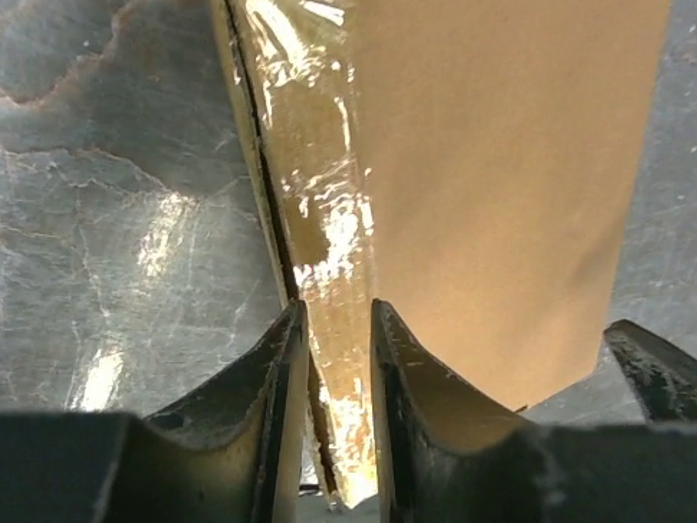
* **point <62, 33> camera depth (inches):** 5.1
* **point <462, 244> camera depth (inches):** 7.0
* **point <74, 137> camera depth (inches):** 5.7
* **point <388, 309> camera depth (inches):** 5.5
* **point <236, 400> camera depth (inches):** 3.3
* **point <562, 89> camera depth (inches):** 6.4
